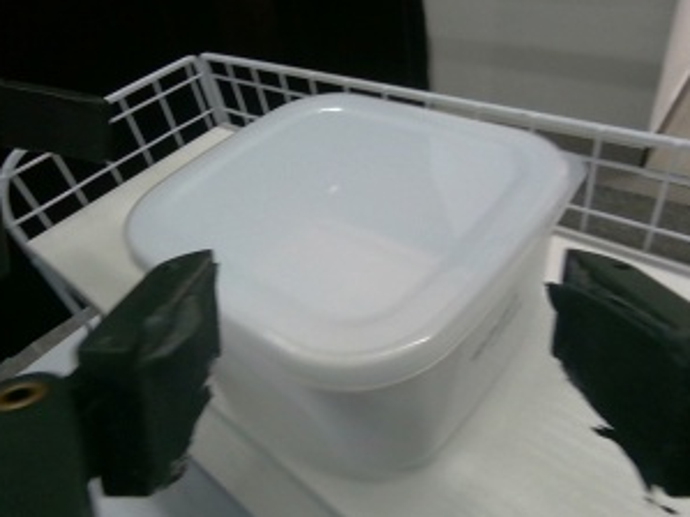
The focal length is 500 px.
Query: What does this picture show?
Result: A white plastic container with a lid sits on a white surface in front of white wire mesh, with dark gripper jaws on either side of it.
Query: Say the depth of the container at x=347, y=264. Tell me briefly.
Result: The scene depth at the container at x=347, y=264 is 138mm.
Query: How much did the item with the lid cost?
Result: The photo doesn't show its price, so I can't tell.
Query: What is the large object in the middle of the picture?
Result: A white lidded plastic container
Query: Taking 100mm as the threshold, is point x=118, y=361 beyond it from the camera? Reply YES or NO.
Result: NO
